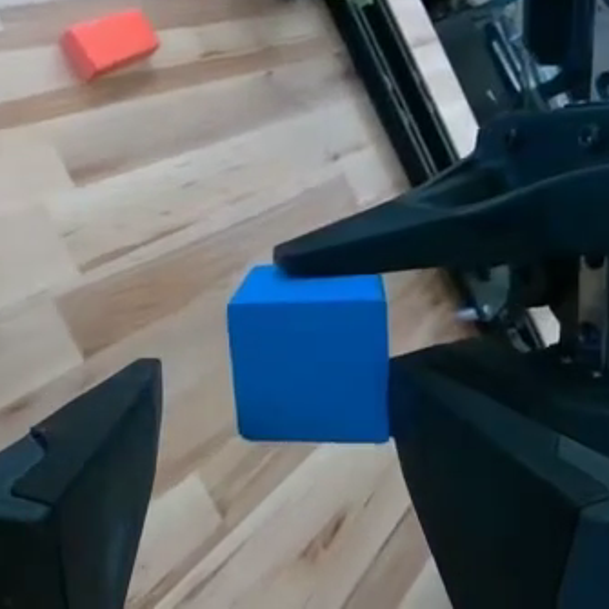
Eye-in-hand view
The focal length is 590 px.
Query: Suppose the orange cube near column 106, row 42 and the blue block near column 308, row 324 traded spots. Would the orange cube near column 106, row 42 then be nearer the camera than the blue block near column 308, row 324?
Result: yes
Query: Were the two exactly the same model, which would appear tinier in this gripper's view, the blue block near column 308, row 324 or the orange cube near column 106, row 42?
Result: the orange cube
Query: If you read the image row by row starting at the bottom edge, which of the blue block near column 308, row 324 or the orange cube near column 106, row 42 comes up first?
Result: the blue block
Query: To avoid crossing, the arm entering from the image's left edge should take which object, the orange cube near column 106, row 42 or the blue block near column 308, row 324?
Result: the orange cube
